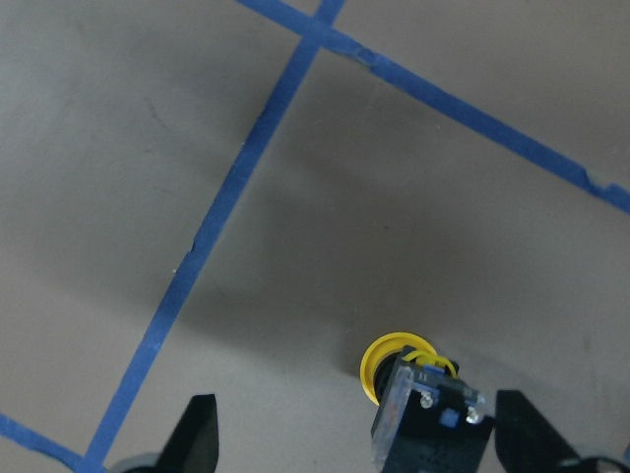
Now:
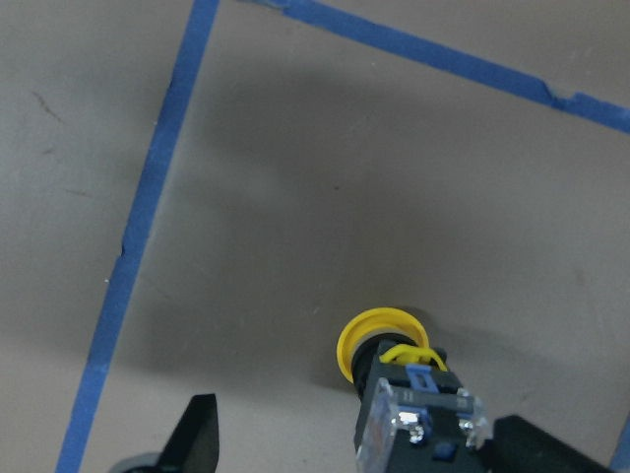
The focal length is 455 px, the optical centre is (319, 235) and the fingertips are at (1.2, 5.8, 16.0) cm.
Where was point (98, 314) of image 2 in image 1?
[161, 298]
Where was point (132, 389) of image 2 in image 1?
[179, 366]
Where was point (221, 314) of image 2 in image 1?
[267, 318]
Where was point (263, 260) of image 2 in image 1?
[311, 278]
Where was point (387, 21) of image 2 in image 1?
[457, 93]
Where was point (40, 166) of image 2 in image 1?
[138, 162]
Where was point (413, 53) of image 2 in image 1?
[475, 124]
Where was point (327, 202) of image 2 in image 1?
[376, 238]
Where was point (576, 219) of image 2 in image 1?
[593, 293]
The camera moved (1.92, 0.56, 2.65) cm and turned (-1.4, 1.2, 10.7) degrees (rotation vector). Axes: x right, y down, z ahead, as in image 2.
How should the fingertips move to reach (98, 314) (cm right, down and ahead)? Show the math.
Same point in image 1: (161, 298)
Lens distortion: small
With the camera's turn undone = (161, 298) rotated by (1.4, -1.2, -10.7) degrees = (164, 316)
Shift in x = 164 - 98 = 66 px
Pixels from centre = 164 - 319 = -155 px
Depth = (focal length * move right - pixels from centre * move ahead) / shift = (455 * 1.92 - (-155) * 2.65) / 66 = (873.6 - (-410.75)) / 66 = 1284.35 / 66 = 19.5 cm
Right of the camera = (x - centre x) * depth / focal length = (98 - 319) * 19.5 / 455 = -9.5 cm
Down from the camera = (y - centre y) * depth / focal length = (314 - 235) * 19.5 / 455 = 3.4 cm
From the fingertips = (right, down, depth) - fingertips = (-9.5, 3.4, 19.5) - (1.2, 5.8, 16.0) = (-10.7, -2.4, 3.5) cm
Between the fingers? no
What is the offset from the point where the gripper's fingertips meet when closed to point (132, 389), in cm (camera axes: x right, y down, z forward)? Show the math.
Same point in image 1: (179, 366)
Lens distortion: small
With the camera's turn undone = (179, 366) rotated by (1.4, -1.2, -10.7) degrees = (195, 379)
Shift in x = 195 - 132 = 63 px
Pixels from centre = 195 - 319 = -124 px
Depth = (focal length * move right - pixels from centre * move ahead) / shift = (455 * 1.92 - (-124) * 2.65) / 63 = (873.6 - (-328.6)) / 63 = 1202.2 / 63 = 19.1 cm
Right of the camera = (x - centre x) * depth / focal length = (132 - 319) * 19.1 / 455 = -7.8 cm
Down from the camera = (y - centre y) * depth / focal length = (389 - 235) * 19.1 / 455 = 6.5 cm
From the fingertips = (right, down, depth) - fingertips = (-7.8, 6.5, 19.1) - (1.2, 5.8, 16.0) = (-9.0, 0.7, 3.1) cm
Between the fingers? no
